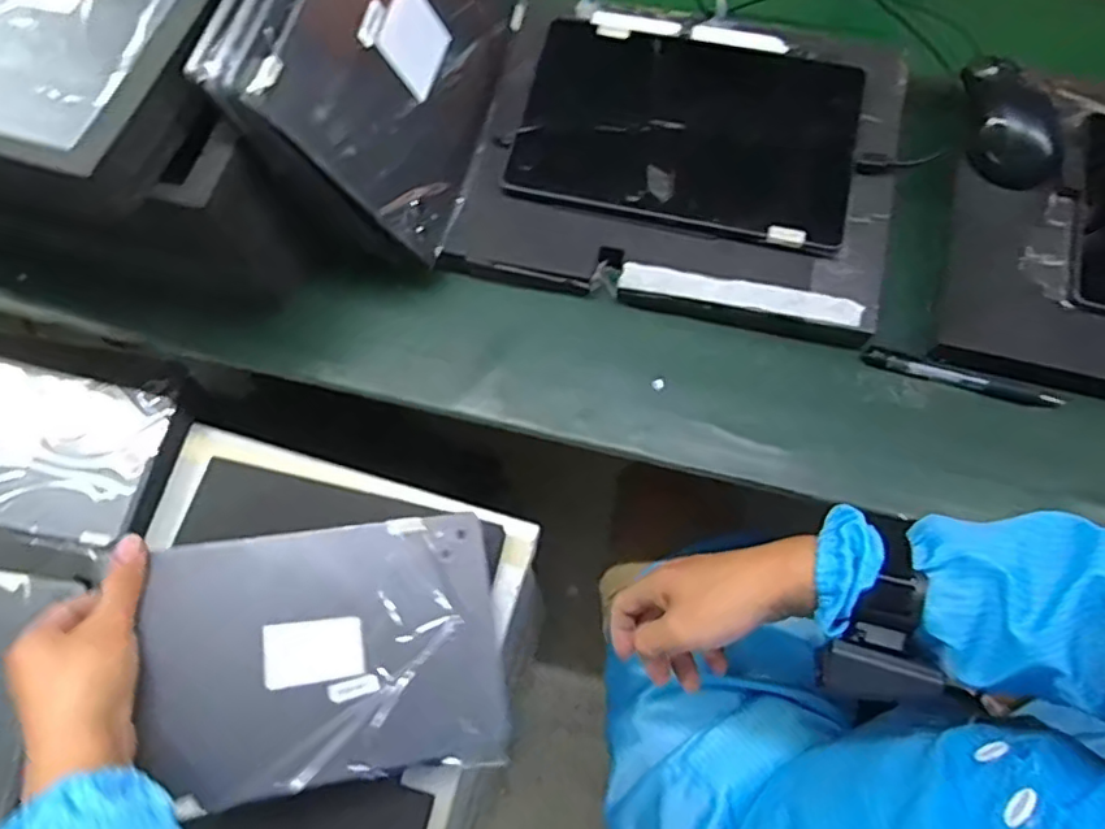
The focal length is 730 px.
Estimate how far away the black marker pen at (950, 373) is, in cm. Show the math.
Edge pixels: (860, 353), (1063, 405)
True size parallel to the image plane ~ 14.8 cm
Apparent size = sqrt((1063 - 860)**2 + (405 - 353)**2) = 210 px
Depth = focal length * true size / apparent size = 730 * 14.8 / 210 = 51.4 cm
